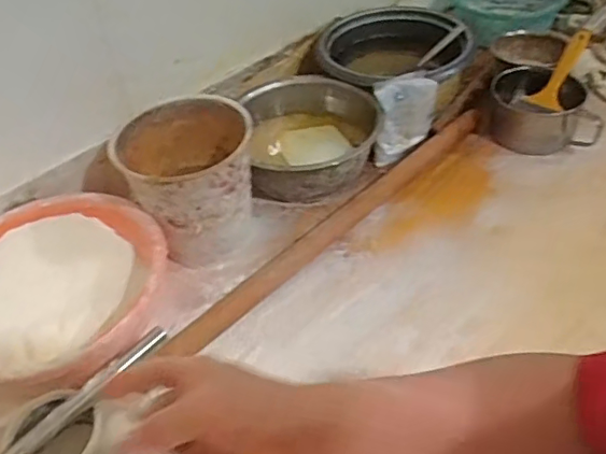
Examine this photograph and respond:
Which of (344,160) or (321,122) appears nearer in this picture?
(344,160)

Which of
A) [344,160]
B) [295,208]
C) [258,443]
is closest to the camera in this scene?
[258,443]

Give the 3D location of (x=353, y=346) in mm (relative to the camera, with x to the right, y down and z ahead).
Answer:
(58, 137, 698)

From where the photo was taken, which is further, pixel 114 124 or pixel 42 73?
pixel 114 124

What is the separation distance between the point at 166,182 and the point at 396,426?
400 millimetres

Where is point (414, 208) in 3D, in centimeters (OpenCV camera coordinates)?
(15.5, -2.7, 84.1)

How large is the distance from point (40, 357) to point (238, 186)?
30.3cm

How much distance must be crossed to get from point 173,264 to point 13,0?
1.231 feet

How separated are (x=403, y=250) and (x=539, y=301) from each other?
0.576 feet

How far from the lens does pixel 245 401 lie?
39.3cm

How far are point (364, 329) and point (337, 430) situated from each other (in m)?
0.336

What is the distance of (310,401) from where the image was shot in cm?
39.2

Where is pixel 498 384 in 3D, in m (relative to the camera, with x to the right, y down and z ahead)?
(0.128, 0.103, 0.403)

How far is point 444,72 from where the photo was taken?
86.8 centimetres

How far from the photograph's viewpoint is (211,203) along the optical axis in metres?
0.719

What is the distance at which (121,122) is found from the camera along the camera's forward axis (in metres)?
0.798

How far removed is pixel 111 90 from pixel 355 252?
387 mm

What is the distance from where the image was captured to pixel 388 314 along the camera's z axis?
29.01 inches

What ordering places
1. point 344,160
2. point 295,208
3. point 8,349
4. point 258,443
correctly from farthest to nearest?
point 295,208 → point 344,160 → point 8,349 → point 258,443

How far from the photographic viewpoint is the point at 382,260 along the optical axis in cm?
79.5

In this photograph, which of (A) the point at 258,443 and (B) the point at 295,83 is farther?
(B) the point at 295,83

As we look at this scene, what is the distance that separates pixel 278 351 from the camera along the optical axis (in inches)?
27.20

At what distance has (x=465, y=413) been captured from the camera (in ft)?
1.288
